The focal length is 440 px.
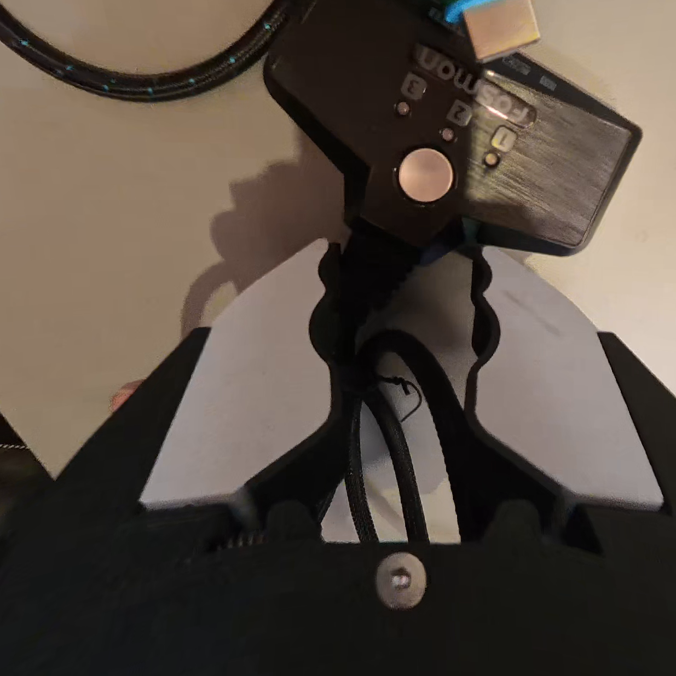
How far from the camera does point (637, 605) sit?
0.05 m

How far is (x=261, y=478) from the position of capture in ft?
0.23

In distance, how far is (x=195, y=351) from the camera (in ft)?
0.31

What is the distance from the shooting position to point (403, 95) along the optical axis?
10.4 centimetres

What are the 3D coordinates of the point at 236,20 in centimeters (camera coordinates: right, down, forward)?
(-2.7, -8.9, 11.7)

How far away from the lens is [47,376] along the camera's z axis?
0.21 meters

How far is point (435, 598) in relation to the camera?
0.05m

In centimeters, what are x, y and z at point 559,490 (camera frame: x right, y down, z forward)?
(3.2, 2.1, 6.2)

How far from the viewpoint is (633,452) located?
0.06m

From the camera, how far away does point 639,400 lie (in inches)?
2.78

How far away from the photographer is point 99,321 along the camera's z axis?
19.1 cm

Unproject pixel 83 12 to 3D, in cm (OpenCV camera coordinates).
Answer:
(-7.1, -9.4, 12.8)
